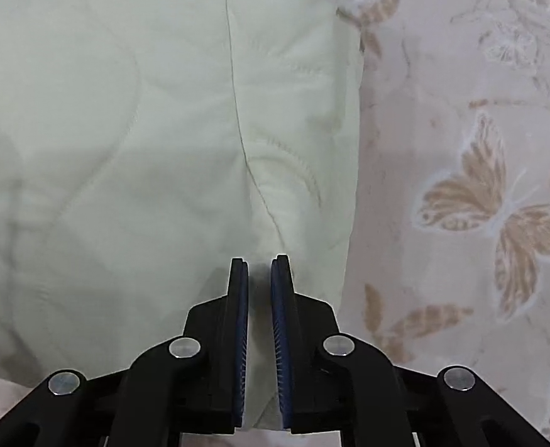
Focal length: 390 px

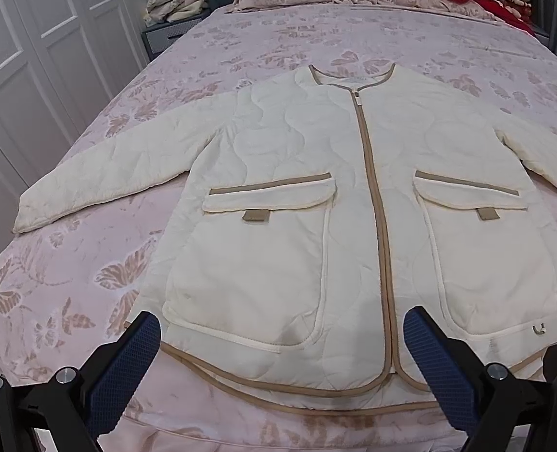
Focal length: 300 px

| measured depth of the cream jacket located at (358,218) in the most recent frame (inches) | 12.6 |
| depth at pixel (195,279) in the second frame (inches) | 11.3 |
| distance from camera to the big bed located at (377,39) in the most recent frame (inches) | 29.0 |
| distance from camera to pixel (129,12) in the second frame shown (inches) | 53.1 |
